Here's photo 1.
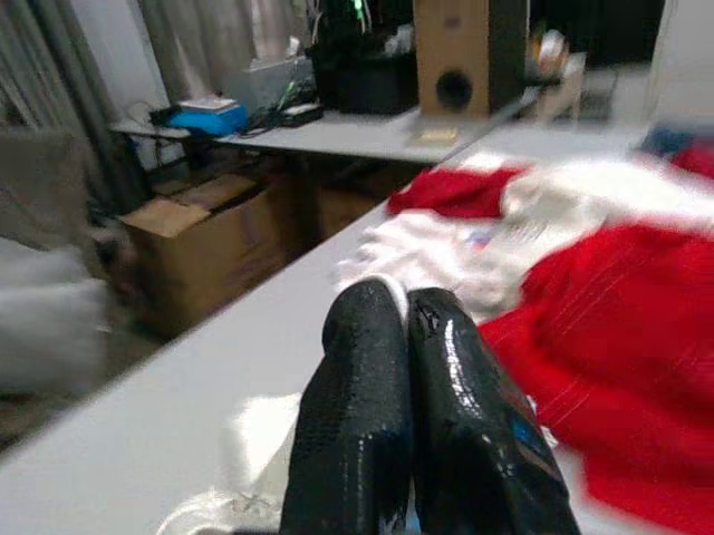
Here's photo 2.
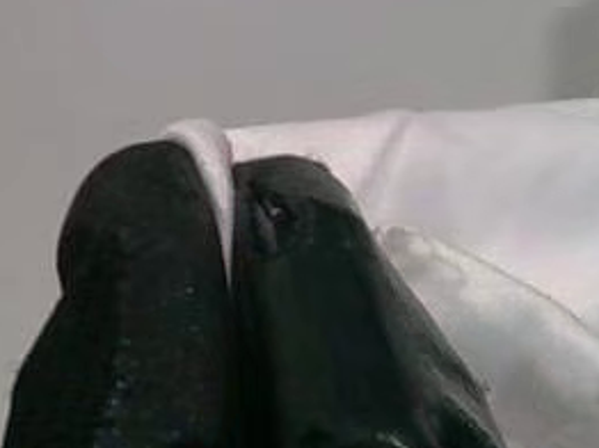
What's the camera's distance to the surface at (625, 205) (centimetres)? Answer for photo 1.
55.7
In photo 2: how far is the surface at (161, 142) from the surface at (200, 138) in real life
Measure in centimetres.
0.4
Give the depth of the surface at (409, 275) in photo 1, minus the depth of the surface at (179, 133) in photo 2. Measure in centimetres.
51.5
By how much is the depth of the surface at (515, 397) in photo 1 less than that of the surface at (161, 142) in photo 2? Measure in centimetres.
2.7
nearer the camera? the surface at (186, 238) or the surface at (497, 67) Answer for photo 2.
surface at (186, 238)
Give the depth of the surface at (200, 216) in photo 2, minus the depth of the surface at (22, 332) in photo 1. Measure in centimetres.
-82.7
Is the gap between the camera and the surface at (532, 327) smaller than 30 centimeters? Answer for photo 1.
Nope.
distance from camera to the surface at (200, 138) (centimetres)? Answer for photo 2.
9.3
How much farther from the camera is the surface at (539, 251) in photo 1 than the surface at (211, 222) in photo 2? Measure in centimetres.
46.8
